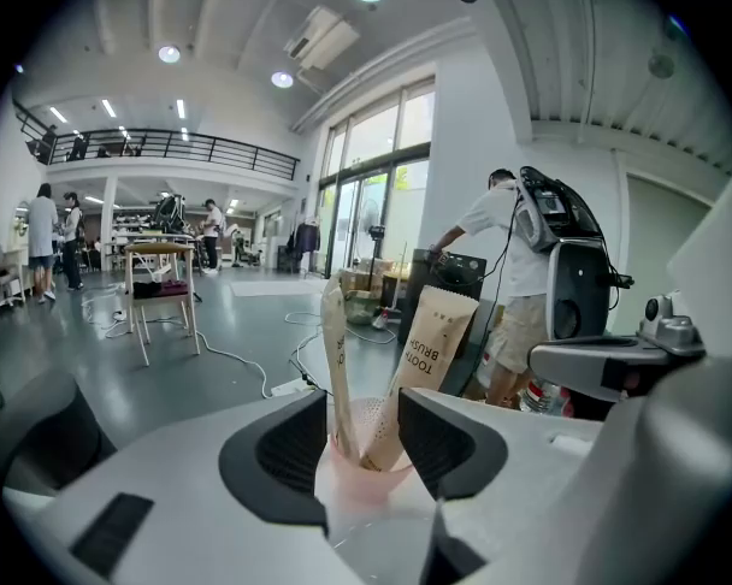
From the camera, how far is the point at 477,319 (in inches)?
70.09

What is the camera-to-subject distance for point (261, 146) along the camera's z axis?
12.882ft

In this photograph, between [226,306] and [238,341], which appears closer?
[238,341]

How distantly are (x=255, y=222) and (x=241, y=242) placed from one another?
115.6cm

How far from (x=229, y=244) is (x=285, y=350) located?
646.8 centimetres

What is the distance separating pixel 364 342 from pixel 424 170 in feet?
9.032

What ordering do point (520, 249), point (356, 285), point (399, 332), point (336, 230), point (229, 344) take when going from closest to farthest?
point (520, 249), point (229, 344), point (399, 332), point (356, 285), point (336, 230)

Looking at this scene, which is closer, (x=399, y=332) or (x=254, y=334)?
(x=254, y=334)

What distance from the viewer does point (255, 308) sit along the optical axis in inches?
72.89

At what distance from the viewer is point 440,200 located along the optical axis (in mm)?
2102

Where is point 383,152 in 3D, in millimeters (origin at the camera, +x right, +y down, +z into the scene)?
(332, -2716, 3032)

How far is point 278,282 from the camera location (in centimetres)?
339.1

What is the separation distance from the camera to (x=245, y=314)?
1640 millimetres

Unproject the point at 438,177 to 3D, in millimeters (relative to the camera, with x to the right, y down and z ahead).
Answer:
(945, -1510, 2073)

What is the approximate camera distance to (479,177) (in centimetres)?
173.7

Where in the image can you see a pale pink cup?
[365,472]

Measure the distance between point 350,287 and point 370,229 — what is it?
84.4cm

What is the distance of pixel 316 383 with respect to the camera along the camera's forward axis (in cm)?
92.1
